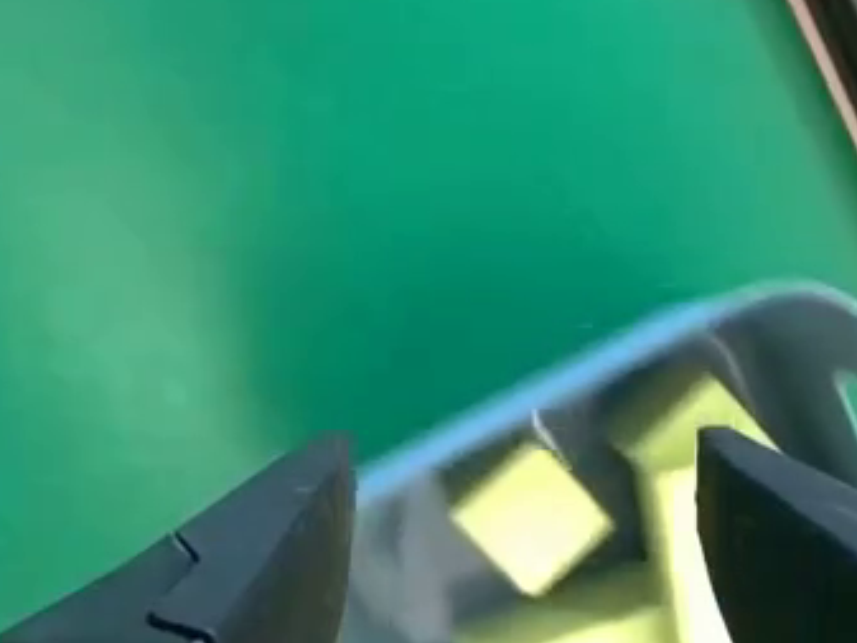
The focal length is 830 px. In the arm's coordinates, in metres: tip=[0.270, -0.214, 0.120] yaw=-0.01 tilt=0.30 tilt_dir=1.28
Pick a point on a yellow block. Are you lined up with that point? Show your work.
Yellow block: at (581, 634)
Going straight down, the gripper lands at: (462, 361)
Gap right in the image ≈ 0.031 m
Gap up in the image ≈ -0.073 m
Image right, in the arm's axes = (cos(yaw), sin(yaw)) = (cos(-0.01), sin(-0.01)) = (1.000, -0.010)
Image up, in the arm's axes = (-sin(yaw), cos(yaw)) = (0.010, 1.000)
Move = gap right × image right + gap up × image up = 0.031 × (1.000, -0.010) + (-0.073) × (0.010, 1.000) = (0.030, -0.073) m
Goal = tip + move = (0.270, -0.214) + (0.030, -0.073) = (0.300, -0.287) m
Length of the move = √(0.030² + (-0.073)²) = 0.079 m
Lined up (within 0.02 m)? 0.079 ≥ 0.02, so no
